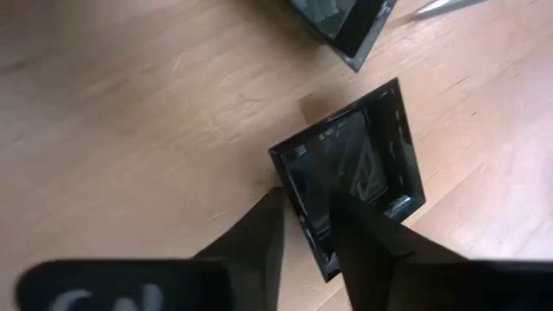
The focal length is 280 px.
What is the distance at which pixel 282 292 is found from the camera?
122 mm

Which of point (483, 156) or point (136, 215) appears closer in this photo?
point (136, 215)

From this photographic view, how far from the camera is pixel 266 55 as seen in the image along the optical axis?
0.100 metres

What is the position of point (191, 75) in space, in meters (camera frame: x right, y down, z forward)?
(-0.027, -0.026, 0.090)

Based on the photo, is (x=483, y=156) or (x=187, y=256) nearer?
(x=187, y=256)

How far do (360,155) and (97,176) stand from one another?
0.091 m

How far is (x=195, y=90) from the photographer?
91mm

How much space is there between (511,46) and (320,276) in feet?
0.585

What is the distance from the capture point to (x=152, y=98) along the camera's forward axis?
0.086m

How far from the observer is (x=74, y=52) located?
7.5 cm

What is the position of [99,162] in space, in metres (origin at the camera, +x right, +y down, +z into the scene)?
(-0.053, 0.002, 0.083)

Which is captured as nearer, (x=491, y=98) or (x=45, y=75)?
(x=45, y=75)

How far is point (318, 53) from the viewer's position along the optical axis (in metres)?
0.109

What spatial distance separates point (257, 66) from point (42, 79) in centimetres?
6.2

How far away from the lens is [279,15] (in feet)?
0.329

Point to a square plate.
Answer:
(354, 174)

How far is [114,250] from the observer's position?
8.9cm

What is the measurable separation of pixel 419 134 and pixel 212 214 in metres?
0.112
